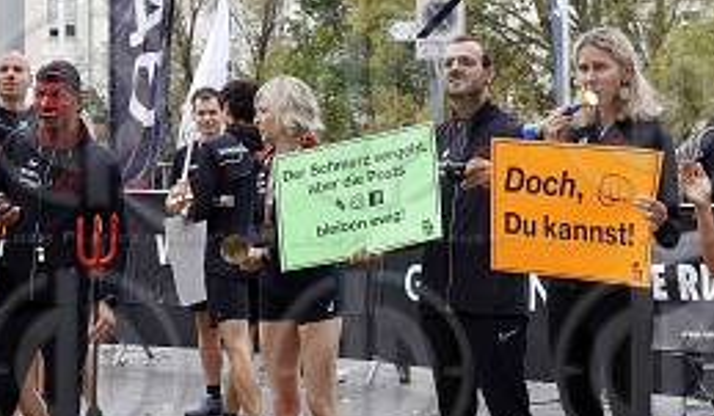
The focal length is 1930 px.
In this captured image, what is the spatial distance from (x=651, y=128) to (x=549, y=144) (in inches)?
14.7

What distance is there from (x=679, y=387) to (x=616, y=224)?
17.2 feet

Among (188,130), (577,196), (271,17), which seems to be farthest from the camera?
(271,17)

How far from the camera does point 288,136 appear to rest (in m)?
8.07

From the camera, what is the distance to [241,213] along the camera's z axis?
9.68 metres

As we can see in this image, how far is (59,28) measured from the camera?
262ft

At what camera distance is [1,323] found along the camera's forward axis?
26.5 feet

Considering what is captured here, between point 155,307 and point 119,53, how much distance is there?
3.45 metres

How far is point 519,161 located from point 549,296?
514 millimetres

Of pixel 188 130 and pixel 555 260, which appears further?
pixel 188 130

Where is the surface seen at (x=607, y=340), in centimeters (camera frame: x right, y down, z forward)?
(91, 48, 696)

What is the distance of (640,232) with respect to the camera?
6.82 metres

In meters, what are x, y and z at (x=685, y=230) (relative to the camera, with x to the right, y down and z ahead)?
(1.94, 0.13, 11.30)

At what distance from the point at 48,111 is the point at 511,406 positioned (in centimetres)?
229

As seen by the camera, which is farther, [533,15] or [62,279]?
[533,15]

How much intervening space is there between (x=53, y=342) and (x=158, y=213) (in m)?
7.00

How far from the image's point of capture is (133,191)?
47.3 feet

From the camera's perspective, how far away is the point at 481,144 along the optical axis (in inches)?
291

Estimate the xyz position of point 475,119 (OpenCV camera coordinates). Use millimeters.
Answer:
(461, -343, 7491)

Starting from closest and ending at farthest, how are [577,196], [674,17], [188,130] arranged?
[577,196] → [188,130] → [674,17]

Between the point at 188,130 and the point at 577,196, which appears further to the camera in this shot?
the point at 188,130

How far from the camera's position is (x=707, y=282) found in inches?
458

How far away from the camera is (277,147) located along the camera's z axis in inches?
323
